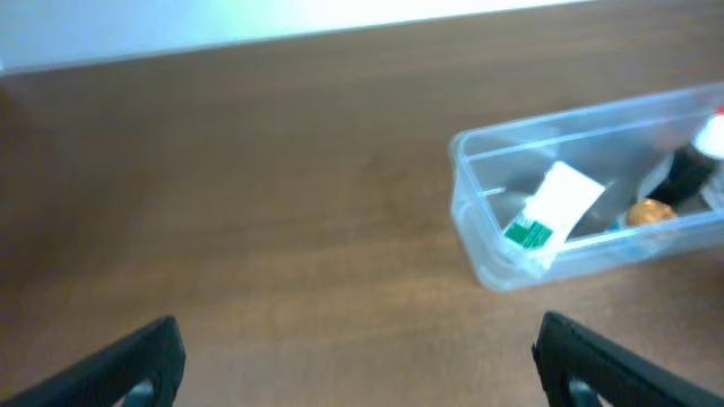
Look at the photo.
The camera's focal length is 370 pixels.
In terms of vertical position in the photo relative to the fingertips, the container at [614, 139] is further up.
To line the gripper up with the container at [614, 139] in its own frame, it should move 26.9 cm right and 3.7 cm down.
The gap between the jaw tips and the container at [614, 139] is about 41.2 cm.
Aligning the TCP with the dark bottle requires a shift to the right.
